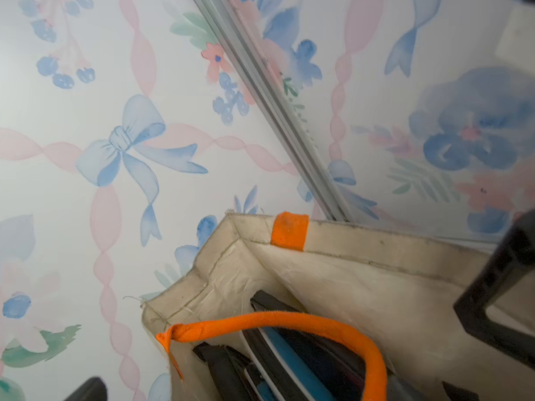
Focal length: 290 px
the canvas bag at (385, 281) forward separation from the jaw tips along the tool axis: 11.6 cm.
the canvas bag at (385, 281) sideways correction: Right by 10.4 cm.
the orange handle at (289, 319) left-right offset relative to the gripper: Right by 3.6 cm.
axial distance tip to the orange handle at (289, 319): 12.4 cm.
